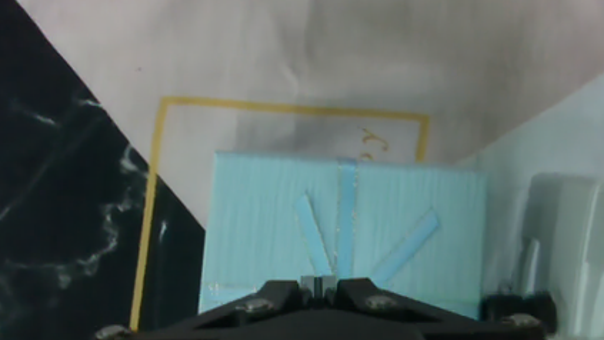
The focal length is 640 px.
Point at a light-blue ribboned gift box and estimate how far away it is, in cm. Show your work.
Pixel: (346, 217)
Opposite edges: (206, 231), (481, 246)
Size in the image = sqrt((481 - 206)^2 + (246 - 231)^2) = 275 px
True size ≈ 14.8 cm
Depth = focal length * true size / size in the image = 640 * 14.8 / 275 = 34.4 cm
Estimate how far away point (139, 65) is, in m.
0.414
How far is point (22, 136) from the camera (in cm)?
40.8
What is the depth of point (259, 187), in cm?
34.5
